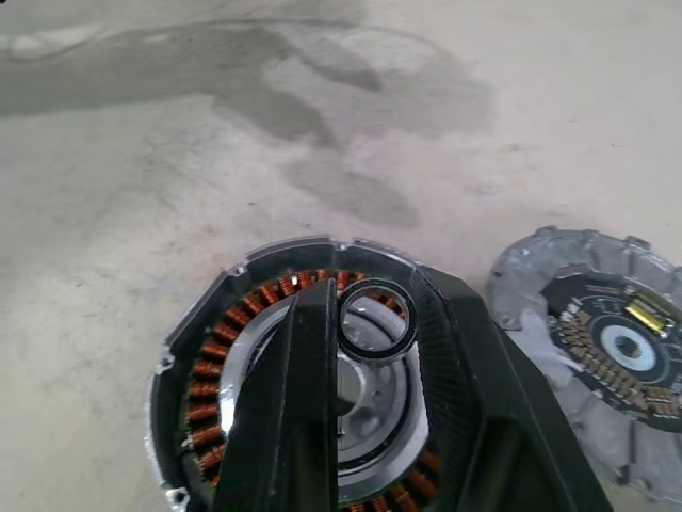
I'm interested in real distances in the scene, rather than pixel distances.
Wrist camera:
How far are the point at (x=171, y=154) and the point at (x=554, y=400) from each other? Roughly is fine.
approx. 0.17 metres
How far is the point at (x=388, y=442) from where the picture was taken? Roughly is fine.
approx. 0.11 metres
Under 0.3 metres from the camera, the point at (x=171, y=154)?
yes
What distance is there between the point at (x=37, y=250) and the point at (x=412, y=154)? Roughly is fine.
approx. 0.15 metres
